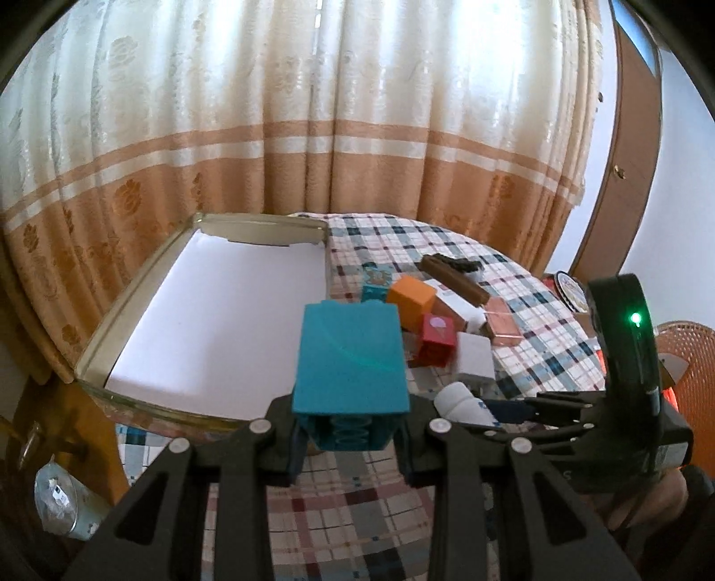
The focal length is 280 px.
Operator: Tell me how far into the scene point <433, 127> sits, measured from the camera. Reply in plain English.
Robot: In camera coordinates, point <433, 127> has a depth of 48.3 cm.
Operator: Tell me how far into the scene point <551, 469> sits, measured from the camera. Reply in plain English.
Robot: In camera coordinates, point <551, 469> has a depth of 5.0 cm.
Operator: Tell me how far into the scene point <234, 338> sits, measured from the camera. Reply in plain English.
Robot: In camera coordinates, point <234, 338> has a depth of 23.4 cm.
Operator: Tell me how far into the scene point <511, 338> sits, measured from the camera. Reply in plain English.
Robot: In camera coordinates, point <511, 338> has a depth of 26.4 cm.
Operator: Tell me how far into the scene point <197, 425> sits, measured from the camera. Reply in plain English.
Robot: In camera coordinates, point <197, 425> has a depth of 12.9 cm.
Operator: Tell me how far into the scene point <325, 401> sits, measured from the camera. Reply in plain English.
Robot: In camera coordinates, point <325, 401> has a depth of 6.7 cm.
